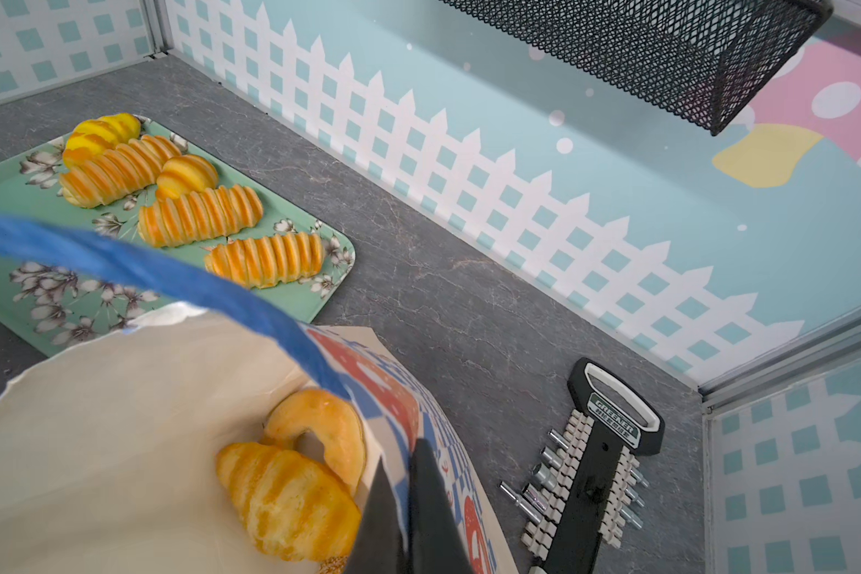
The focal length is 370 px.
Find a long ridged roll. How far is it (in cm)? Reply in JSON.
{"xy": [217, 212], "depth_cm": 48.8}
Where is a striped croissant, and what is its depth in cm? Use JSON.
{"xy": [126, 168], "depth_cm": 49.4}
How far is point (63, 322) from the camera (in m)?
0.40
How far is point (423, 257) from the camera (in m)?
0.58
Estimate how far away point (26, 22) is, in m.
0.60
